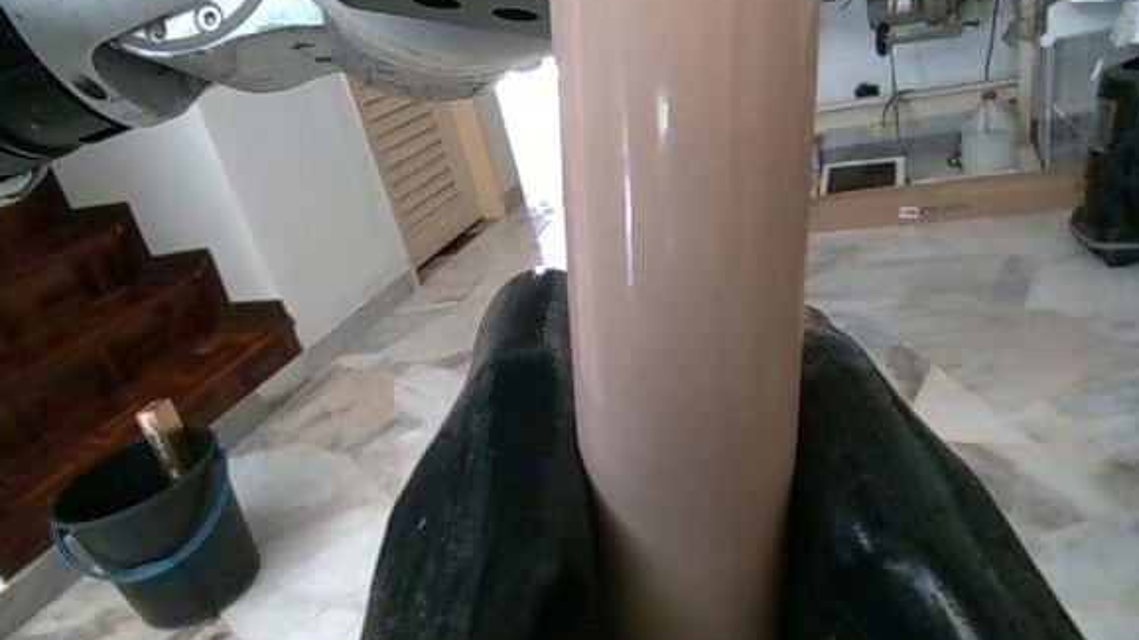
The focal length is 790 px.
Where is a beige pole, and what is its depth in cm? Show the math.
Position in the image: (684, 272)
Edge pixels: (572, 331), (801, 331)
Apparent span = 801 - 572 = 229 px
Actual span ≈ 1.7 cm
Distance = focal length × actual span / apparent span = 790 × 1.7 / 229 = 5.9 cm
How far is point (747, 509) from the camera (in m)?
0.061
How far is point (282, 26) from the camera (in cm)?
16.7
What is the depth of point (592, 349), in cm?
6.0
